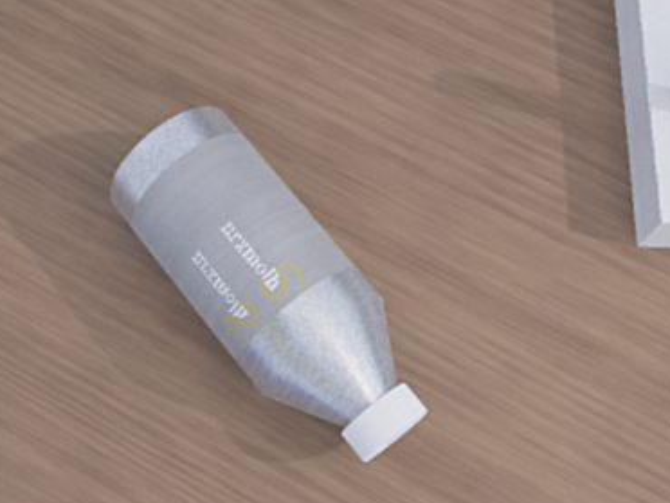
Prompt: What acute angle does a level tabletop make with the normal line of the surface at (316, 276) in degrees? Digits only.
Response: 72

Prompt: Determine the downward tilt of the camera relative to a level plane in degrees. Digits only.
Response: 68

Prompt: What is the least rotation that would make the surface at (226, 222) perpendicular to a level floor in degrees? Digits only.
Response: 81

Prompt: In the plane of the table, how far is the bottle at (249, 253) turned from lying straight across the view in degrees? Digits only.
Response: 51

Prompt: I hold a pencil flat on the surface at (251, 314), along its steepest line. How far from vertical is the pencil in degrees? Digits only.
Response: 52

